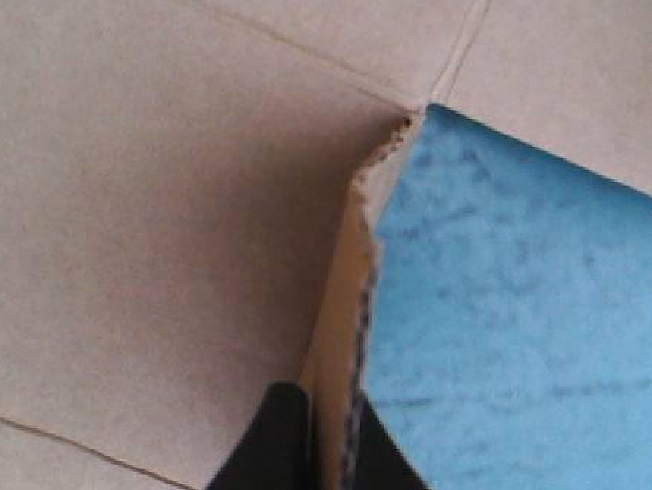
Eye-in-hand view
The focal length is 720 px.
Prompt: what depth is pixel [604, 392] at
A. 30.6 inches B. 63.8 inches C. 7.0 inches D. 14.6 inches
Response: C. 7.0 inches

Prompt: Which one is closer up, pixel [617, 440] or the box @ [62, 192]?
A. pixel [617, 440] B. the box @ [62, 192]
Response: B. the box @ [62, 192]

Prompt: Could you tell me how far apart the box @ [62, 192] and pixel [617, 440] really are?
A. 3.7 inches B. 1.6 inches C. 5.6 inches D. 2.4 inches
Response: C. 5.6 inches

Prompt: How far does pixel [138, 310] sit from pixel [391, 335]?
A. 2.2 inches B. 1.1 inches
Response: A. 2.2 inches

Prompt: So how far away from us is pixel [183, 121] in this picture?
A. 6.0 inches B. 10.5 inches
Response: A. 6.0 inches

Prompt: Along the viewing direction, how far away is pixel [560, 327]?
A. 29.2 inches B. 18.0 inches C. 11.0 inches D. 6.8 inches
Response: D. 6.8 inches

